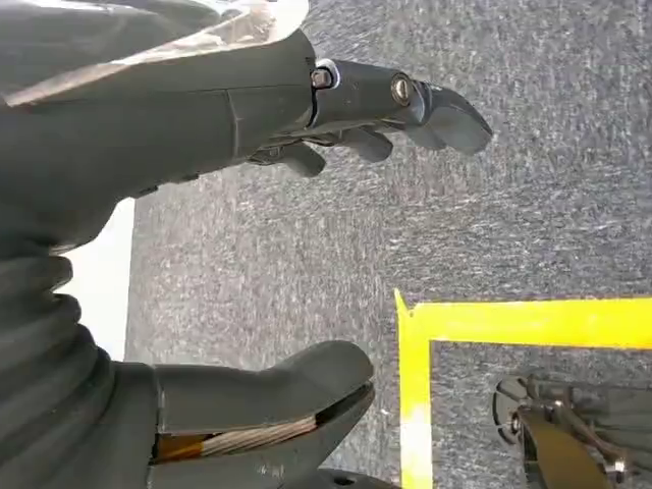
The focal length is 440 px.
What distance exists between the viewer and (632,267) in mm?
485

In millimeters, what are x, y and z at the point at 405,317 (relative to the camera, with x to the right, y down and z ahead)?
(135, 122, 721)

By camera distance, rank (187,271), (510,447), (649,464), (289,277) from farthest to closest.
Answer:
(187,271) → (289,277) → (510,447) → (649,464)

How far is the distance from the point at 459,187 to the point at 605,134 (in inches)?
8.45

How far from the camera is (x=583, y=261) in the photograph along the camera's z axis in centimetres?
52.6

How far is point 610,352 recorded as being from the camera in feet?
1.618

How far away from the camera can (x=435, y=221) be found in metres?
0.695

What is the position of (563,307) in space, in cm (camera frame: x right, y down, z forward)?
(31.2, 8.3, 54.1)

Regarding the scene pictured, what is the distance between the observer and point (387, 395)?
73.2 centimetres

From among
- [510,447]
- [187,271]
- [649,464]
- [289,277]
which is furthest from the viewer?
[187,271]

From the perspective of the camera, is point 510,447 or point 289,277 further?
point 289,277

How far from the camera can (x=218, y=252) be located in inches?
45.50

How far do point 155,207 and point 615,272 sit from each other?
1.298 m

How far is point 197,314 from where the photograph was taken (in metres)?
1.205

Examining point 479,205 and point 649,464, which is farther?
point 479,205

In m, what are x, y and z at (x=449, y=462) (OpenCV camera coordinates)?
(0.187, 0.330, 0.639)

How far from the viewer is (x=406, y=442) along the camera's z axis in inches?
27.32

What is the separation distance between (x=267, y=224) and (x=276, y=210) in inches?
1.72

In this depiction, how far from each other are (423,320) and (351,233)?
22.3 centimetres

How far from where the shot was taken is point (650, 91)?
1.587ft

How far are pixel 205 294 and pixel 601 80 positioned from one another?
999 millimetres

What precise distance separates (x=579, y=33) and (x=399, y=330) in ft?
1.685

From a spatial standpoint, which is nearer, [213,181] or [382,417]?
[382,417]
